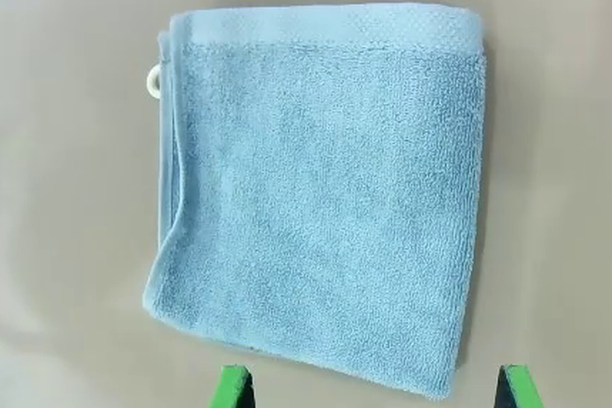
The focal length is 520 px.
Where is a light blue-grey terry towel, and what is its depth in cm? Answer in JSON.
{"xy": [321, 124], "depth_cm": 25.9}
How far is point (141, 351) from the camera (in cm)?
34.0
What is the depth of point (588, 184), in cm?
22.1
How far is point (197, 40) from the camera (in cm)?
27.0
